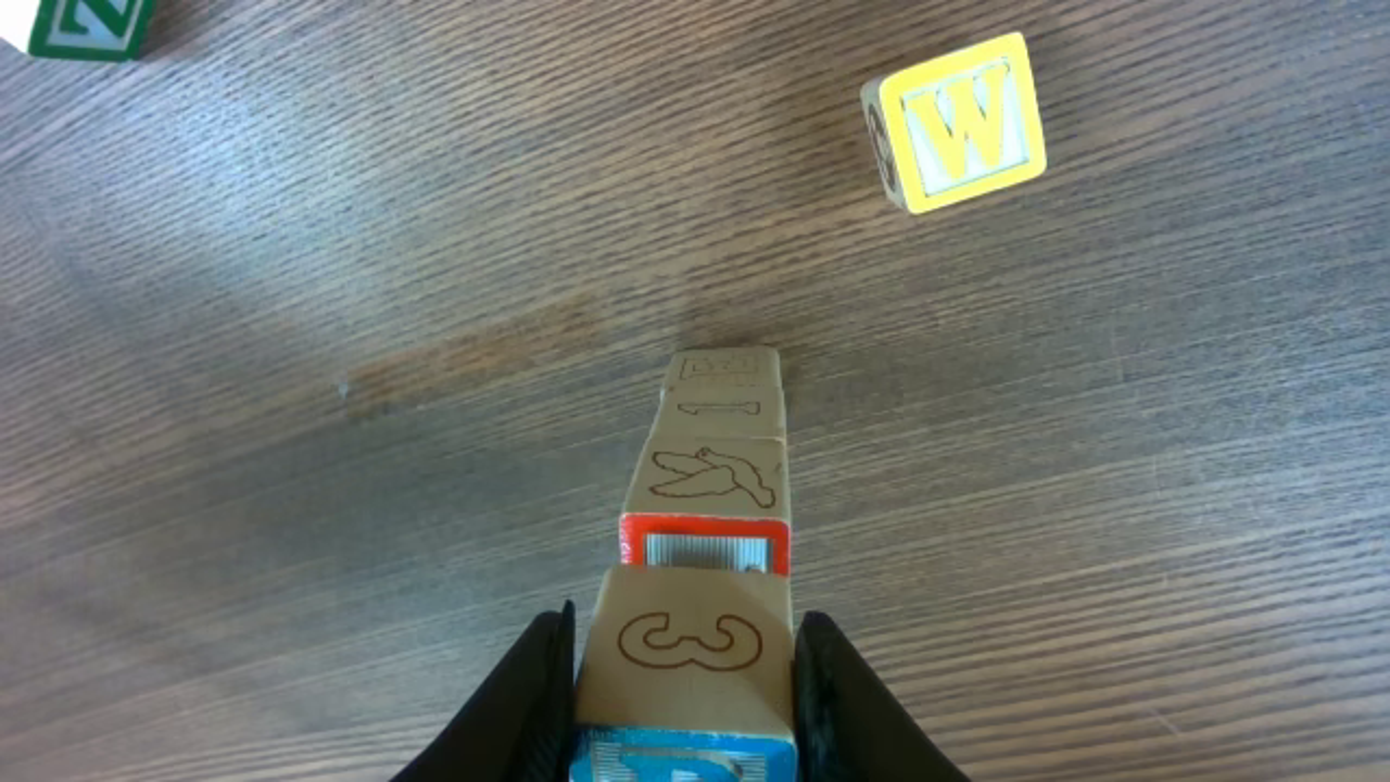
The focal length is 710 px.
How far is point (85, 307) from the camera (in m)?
0.22
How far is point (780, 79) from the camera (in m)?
0.18
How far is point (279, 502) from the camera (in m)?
0.24
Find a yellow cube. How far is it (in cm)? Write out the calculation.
Position in the image: (952, 107)
Endpoints: (938, 60), (978, 195)
Apparent size = sqrt((978 - 938)**2 + (195 - 60)**2) = 141 px
True size ~ 2.9 cm
Depth = focal length * true size / apparent size = 710 * 2.9 / 141 = 14.6 cm
